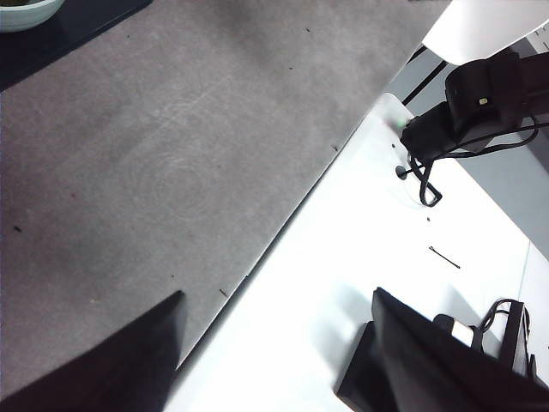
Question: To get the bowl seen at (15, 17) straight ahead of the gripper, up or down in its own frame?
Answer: up

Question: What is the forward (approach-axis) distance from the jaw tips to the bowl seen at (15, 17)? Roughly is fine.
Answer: around 22 cm

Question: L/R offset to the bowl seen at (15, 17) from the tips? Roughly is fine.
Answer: left by 20 cm

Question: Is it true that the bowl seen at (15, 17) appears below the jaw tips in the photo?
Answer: no

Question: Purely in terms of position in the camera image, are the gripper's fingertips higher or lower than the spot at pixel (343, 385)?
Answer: higher

